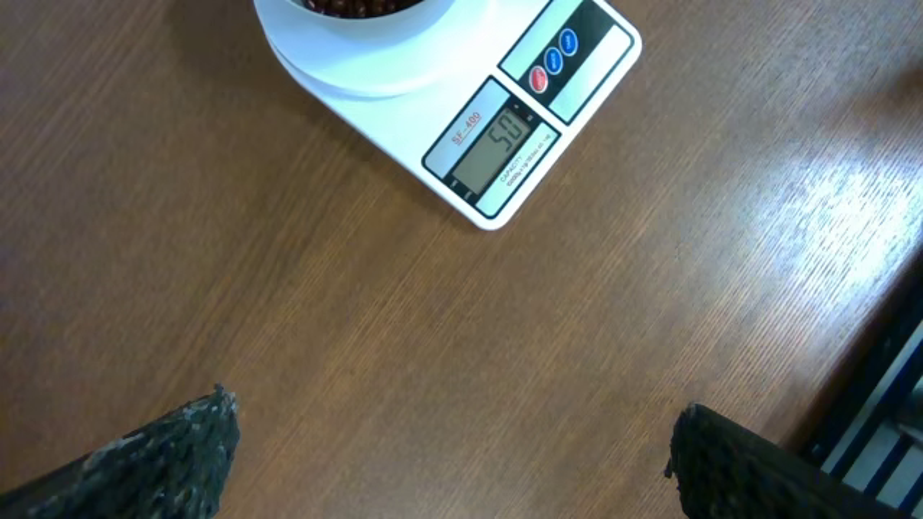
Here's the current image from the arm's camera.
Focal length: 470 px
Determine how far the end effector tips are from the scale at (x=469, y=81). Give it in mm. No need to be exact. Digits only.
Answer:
229
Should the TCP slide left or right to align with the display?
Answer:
right
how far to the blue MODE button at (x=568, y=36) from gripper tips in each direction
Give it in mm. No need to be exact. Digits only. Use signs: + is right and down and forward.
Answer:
[+65, -70, +240]
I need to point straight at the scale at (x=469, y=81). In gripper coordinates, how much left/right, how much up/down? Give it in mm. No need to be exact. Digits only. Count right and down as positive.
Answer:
[+5, -46]
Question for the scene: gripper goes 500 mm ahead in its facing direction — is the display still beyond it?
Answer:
no
